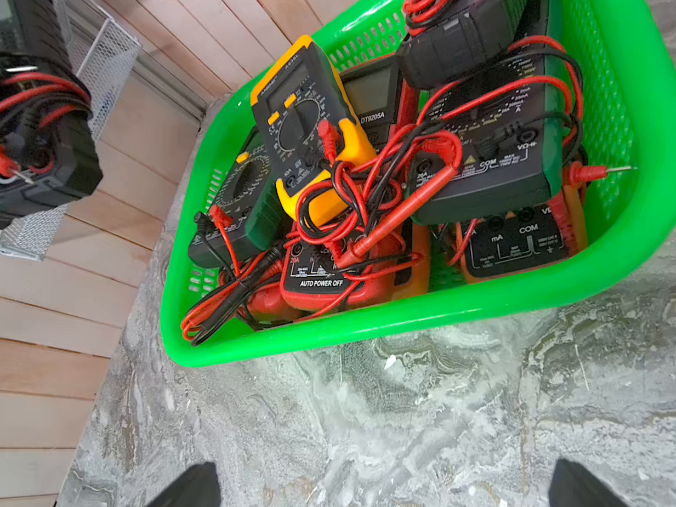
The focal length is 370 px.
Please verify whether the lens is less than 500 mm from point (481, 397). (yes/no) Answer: Yes.
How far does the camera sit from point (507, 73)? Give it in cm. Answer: 20.4 cm.
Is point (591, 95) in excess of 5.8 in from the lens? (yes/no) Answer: Yes.
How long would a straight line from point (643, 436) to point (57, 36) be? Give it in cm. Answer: 37.4 cm.
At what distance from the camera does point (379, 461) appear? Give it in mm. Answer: 268 mm.
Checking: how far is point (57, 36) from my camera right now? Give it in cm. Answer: 22.3 cm.
